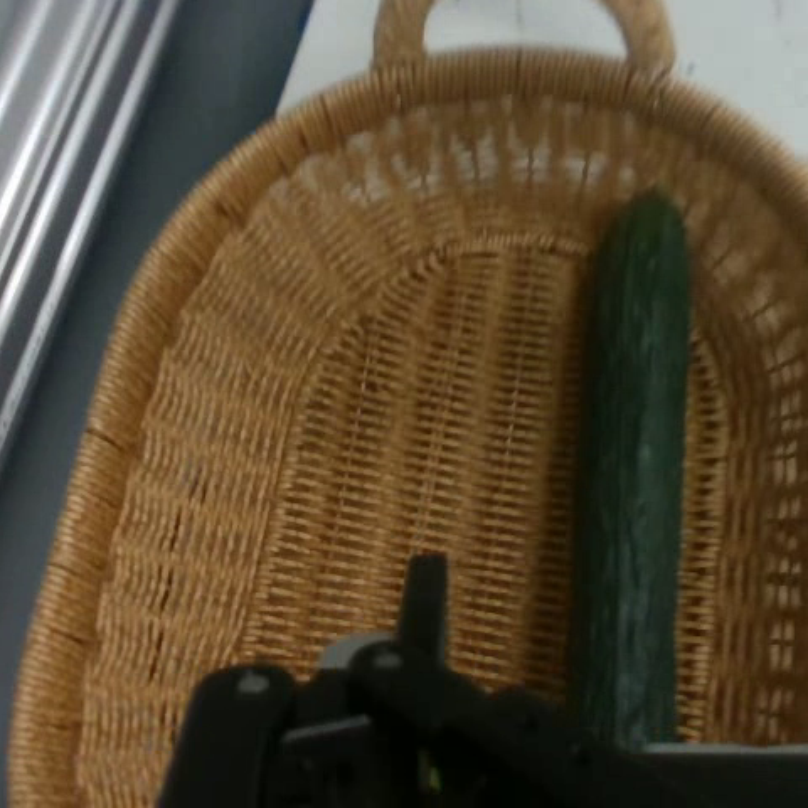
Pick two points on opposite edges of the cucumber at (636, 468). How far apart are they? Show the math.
Physical size ≈ 3.6 cm
Edge pixels: (577, 466), (683, 470)
Apparent size = √((683 − 577)² + (470 − 466)²) = 106 px
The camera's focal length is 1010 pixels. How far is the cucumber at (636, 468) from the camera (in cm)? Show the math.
Distance from the camera = focal length × physical size ÷ apparent size = 1010 × 3.6 ÷ 106 = 34.3 cm
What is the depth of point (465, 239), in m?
0.415
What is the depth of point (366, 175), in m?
0.397
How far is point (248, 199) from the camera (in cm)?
38.1
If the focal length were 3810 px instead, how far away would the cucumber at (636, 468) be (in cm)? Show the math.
Distance from the camera = focal length × physical size ÷ apparent size = 3810 × 3.6 ÷ 106 = 129.4 cm
